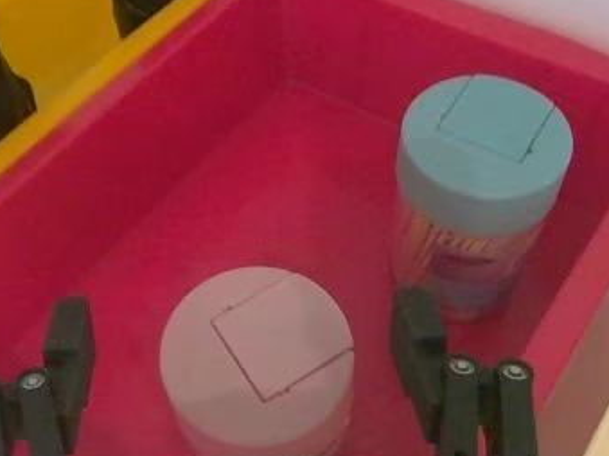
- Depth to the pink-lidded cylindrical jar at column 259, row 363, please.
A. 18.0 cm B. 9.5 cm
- A
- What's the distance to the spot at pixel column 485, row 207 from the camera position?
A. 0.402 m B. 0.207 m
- B
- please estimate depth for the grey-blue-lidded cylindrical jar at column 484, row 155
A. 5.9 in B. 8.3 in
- B
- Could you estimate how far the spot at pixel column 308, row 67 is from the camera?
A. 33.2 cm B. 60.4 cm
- A
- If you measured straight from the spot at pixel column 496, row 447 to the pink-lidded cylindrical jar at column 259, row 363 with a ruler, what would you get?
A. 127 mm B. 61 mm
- B
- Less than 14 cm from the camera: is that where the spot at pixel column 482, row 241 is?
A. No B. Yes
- A
